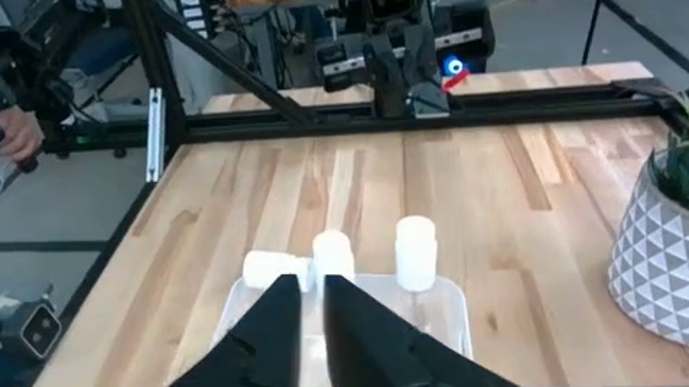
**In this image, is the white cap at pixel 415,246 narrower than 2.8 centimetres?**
no

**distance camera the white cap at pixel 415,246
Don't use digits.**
forty-five centimetres

